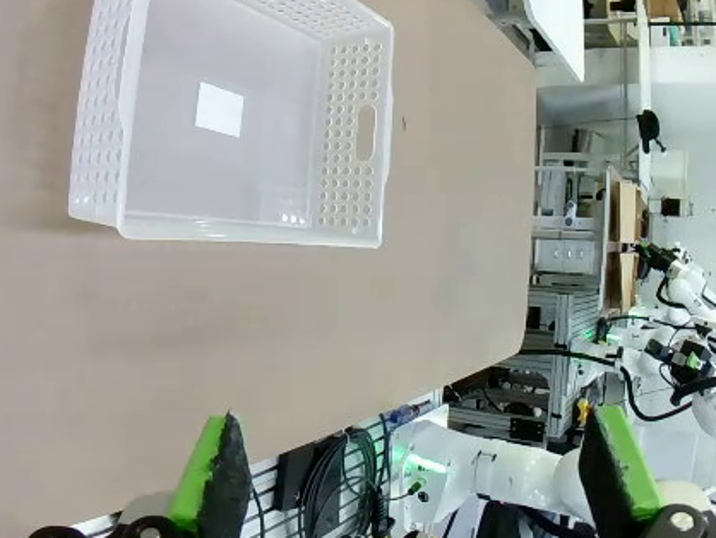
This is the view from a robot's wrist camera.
depth to the spot at 274,112: 539 millimeters
the spot at 571,334 z-depth: 2501 millimeters
more distant of the spot at 64,163 / the spot at 494,393: The spot at 494,393
the spot at 216,312 distance from lens: 501 millimeters
